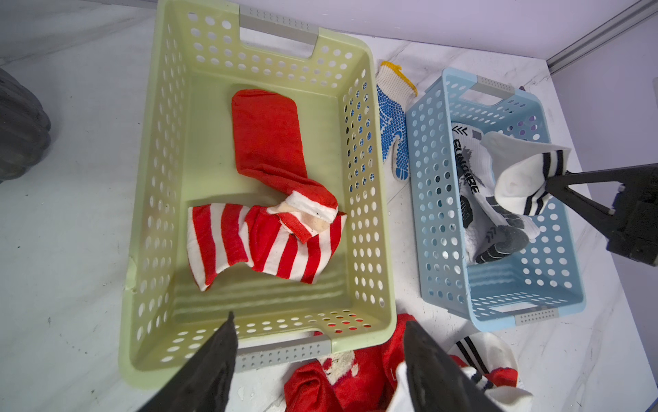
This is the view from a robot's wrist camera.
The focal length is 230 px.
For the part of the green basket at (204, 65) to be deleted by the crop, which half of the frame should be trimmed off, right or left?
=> left
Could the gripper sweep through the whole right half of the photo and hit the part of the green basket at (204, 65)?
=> no
